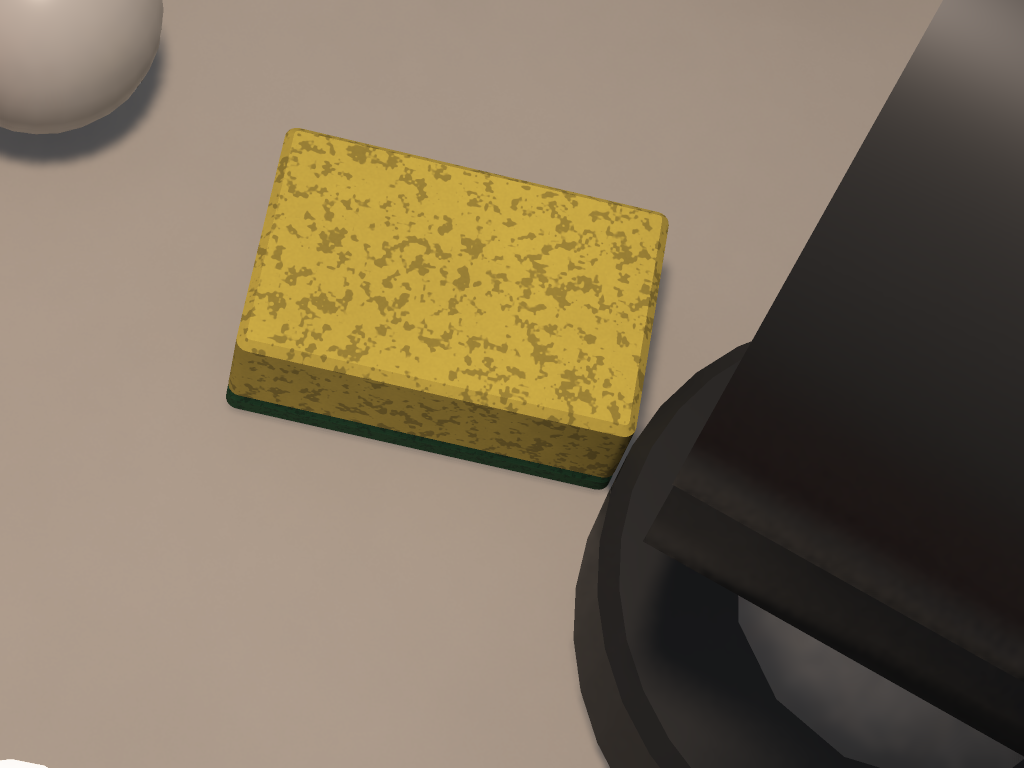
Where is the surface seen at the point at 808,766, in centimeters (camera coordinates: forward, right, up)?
(57.8, 6.3, -8.1)

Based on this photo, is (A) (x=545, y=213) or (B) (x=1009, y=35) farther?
(A) (x=545, y=213)

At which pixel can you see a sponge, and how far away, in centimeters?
(449, 310), 61.4 centimeters

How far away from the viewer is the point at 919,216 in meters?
0.30

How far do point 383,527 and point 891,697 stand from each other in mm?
133

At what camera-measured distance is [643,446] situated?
60.6 cm

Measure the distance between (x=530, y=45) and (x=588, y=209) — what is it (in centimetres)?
7.3

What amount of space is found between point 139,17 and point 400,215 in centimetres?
7.4

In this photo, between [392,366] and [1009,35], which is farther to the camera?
[392,366]

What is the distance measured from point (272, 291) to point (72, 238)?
0.202 ft

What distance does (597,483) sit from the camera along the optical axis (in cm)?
63.3

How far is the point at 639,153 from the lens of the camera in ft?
2.23

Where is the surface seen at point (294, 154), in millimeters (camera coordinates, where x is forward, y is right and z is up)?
(624, -50, 52)

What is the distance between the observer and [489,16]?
689 mm

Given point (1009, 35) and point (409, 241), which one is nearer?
point (1009, 35)

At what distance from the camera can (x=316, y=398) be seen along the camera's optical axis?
618 mm

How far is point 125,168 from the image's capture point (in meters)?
0.65

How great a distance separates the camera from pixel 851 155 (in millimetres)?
690
